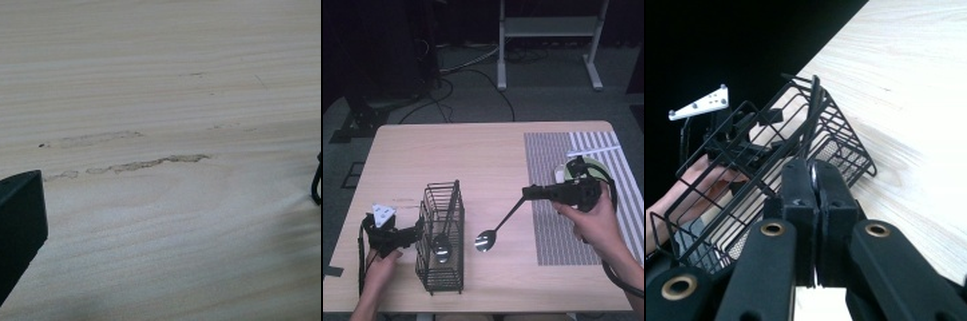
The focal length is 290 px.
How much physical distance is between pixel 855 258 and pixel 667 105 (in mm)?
1115

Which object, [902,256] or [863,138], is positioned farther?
[863,138]

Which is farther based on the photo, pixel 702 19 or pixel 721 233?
pixel 702 19

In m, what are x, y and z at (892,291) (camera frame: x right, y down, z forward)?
(0.015, 0.023, 0.053)

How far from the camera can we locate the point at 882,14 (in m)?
0.557

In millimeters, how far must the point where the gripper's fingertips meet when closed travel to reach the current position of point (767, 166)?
148

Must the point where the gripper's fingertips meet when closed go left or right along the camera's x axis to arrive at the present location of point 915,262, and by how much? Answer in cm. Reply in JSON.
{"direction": "right", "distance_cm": 2.4}

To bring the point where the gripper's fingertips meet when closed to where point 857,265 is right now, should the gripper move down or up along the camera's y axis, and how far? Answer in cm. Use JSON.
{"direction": "down", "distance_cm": 1.8}

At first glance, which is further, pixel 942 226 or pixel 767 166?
pixel 942 226

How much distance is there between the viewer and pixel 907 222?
11.78 inches

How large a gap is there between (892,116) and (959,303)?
36.1 cm

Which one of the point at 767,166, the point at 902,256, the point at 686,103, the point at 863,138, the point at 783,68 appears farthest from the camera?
the point at 783,68

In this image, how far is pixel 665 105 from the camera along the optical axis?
1024 millimetres

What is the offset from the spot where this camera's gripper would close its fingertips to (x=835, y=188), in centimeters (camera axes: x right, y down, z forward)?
(1.1, 0.2, -2.4)

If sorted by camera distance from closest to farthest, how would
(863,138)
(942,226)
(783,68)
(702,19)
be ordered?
(942,226)
(863,138)
(702,19)
(783,68)

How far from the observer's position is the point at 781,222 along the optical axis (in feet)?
0.241

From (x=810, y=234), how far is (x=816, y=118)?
7.56 inches

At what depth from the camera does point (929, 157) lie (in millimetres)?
331

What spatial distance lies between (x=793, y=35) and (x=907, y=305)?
1.196 meters

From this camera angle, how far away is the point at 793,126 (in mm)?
501

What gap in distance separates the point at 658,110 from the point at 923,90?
3.091 feet

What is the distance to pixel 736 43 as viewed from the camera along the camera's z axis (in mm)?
1042

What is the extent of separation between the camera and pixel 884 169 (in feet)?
1.153

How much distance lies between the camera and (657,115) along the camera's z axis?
1030 millimetres

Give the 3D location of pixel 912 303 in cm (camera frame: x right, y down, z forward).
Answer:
(1.8, 2.4, 5.1)

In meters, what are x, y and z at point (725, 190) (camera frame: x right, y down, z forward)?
(-0.123, 0.046, 0.432)

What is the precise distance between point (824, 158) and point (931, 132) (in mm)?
139
